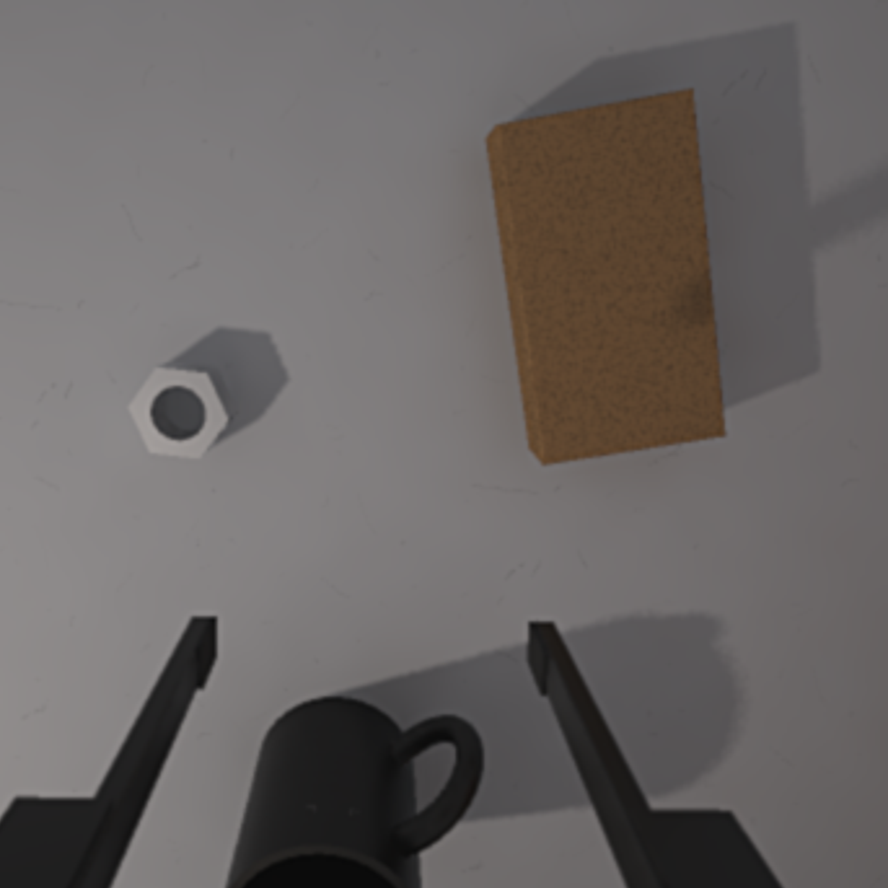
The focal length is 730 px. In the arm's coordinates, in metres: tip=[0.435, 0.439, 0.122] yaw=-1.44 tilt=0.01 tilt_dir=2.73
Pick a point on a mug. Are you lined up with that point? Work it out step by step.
Mug: at (348, 803)
Going straight down, the gripper lands at: (375, 495)
Gap right in the image ~ -0.008 m
Gap up in the image ~ -0.087 m
Image right, in the arm's axes = (cos(yaw), sin(yaw)) = (cos(-1.44), sin(-1.44)) = (0.130, -0.991)
Image up, in the arm's axes = (-sin(yaw), cos(yaw)) = (0.991, 0.130)
Move = gap right * image right + gap up * image up = -0.008 * (0.130, -0.991) + (-0.087) * (0.991, 0.130) = (-0.087, -0.003) m
Target = tip + move = (0.435, 0.439) + (-0.087, -0.003) = (0.348, 0.436) m
Length of the move = sqrt((-0.087)**2 + (-0.003)**2) = 0.087 m
Lined up (within 0.02 m)? 0.087 >= 0.02, so no
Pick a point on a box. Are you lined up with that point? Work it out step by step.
Box: at (609, 278)
Going straight down, the gripper lands at: (375, 495)
Gap right in the image ~ 0.078 m
Gap up in the image ~ 0.086 m
Image right, in the arm's axes = (cos(yaw), sin(yaw)) = (cos(-1.44), sin(-1.44)) = (0.130, -0.991)
Image up, in the arm's axes = (-sin(yaw), cos(yaw)) = (0.991, 0.130)
Move = gap right * image right + gap up * image up = 0.078 * (0.130, -0.991) + 0.086 * (0.991, 0.130) = (0.095, -0.066) m
Target = tip + move = (0.435, 0.439) + (0.095, -0.066) = (0.530, 0.373) m
Length of the move = sqrt(0.095**2 + (-0.066)**2) = 0.116 m
Lined up (within 0.02 m)? 0.116 >= 0.02, so no
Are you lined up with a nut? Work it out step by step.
Nut: at (164, 428)
Going straight down, the gripper lands at: (375, 495)
Gap right in the image ~ -0.080 m
Gap up in the image ~ 0.029 m
Image right, in the arm's axes = (cos(yaw), sin(yaw)) = (cos(-1.44), sin(-1.44)) = (0.130, -0.991)
Image up, in the arm's axes = (-sin(yaw), cos(yaw)) = (0.991, 0.130)
Move = gap right * image right + gap up * image up = -0.080 * (0.130, -0.991) + 0.029 * (0.991, 0.130) = (0.018, 0.083) m
Target = tip + move = (0.435, 0.439) + (0.018, 0.083) = (0.453, 0.522) m
Length of the move = sqrt(0.018**2 + 0.083**2) = 0.085 m
Lined up (within 0.02 m)? 0.085 >= 0.02, so no
